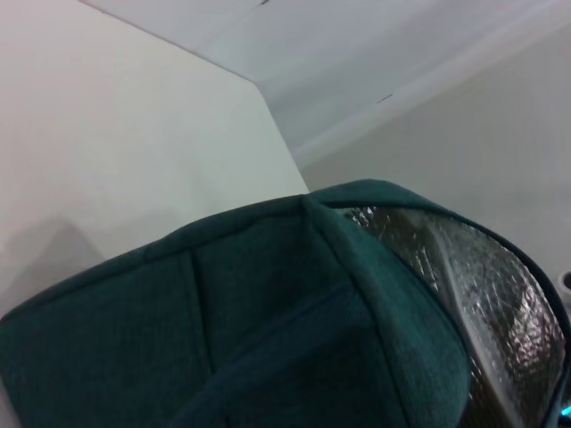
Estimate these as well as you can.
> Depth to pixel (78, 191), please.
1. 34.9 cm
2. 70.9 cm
1
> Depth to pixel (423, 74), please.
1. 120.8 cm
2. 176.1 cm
1
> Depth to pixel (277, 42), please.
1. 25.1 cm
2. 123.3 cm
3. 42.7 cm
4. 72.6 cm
4
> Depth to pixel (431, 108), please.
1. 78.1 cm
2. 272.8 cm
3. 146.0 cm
3
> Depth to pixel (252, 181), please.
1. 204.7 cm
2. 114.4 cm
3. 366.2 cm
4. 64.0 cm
4
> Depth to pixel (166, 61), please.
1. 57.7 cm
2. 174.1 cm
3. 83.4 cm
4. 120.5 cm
1
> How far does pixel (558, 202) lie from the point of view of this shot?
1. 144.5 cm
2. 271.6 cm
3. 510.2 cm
1
